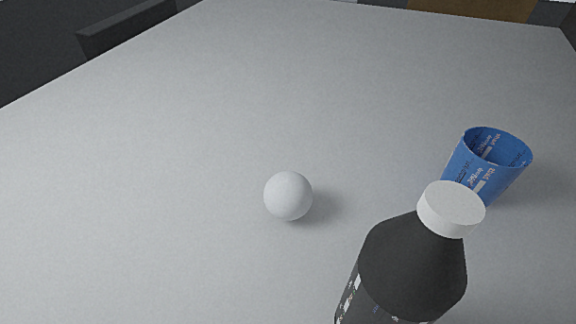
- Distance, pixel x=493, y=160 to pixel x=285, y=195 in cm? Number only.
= 31.8
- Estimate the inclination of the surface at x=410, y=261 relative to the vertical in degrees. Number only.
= 26
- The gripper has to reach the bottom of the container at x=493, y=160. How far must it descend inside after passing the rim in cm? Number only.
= 8.4
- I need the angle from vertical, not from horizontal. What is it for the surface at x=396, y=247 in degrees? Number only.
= 26
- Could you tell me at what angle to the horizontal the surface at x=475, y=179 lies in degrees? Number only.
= 89
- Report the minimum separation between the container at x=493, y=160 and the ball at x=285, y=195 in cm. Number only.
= 20.1
